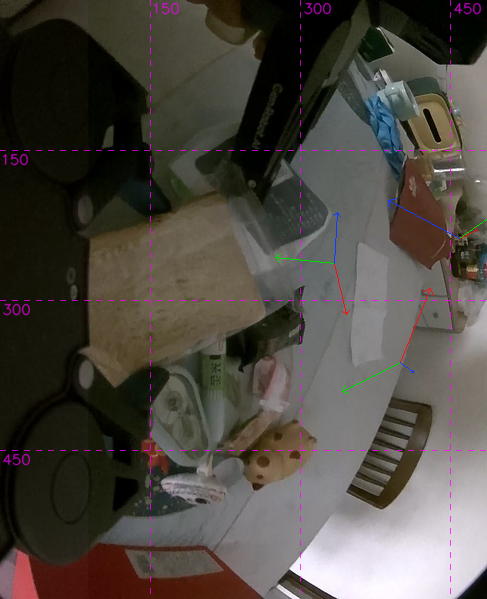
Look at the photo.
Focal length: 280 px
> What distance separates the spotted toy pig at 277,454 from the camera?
22.5 centimetres
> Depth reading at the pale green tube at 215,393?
19.7 centimetres
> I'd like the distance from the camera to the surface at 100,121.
5.4 centimetres
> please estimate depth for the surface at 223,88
20.6 centimetres
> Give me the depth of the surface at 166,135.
18.2 centimetres
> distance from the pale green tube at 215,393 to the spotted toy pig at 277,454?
9.7 centimetres
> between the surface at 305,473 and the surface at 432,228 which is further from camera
The surface at 432,228
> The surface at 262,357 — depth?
21.7 centimetres
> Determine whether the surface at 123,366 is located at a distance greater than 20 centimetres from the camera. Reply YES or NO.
NO
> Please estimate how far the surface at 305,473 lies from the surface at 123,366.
32.6 centimetres
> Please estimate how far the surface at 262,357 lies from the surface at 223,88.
24.3 centimetres
